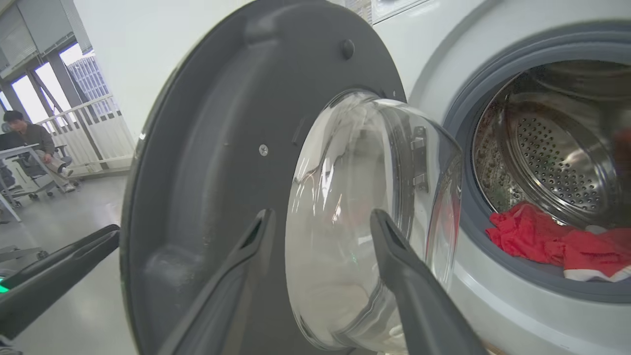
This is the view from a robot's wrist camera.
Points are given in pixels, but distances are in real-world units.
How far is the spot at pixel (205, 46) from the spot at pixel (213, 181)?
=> about 7.2 cm
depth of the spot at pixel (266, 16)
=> about 14.6 cm
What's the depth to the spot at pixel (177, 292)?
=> about 11.1 cm
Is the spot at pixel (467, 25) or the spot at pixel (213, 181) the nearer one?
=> the spot at pixel (213, 181)
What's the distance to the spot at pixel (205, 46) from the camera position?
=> about 12.7 cm
